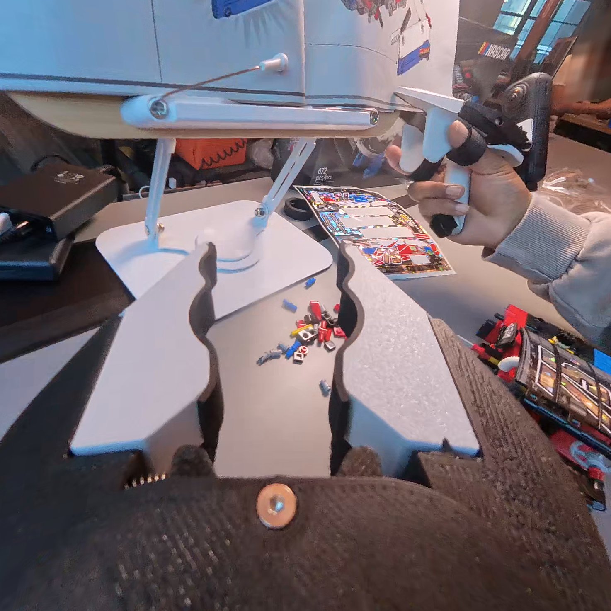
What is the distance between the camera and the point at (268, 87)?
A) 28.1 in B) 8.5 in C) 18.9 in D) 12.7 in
B
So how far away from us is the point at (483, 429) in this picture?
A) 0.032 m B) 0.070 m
B
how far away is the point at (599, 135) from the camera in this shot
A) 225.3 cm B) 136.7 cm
A
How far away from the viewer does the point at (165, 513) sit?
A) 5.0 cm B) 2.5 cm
A
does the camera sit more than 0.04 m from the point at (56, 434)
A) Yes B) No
A
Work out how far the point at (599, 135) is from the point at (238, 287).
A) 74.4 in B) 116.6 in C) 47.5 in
B
